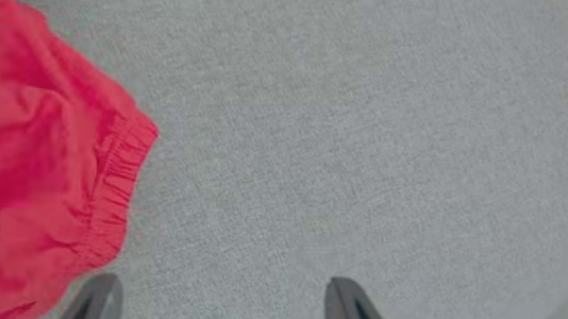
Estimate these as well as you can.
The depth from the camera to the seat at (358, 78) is 363 mm.
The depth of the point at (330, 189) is 320 mm.
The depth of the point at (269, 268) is 288 mm.
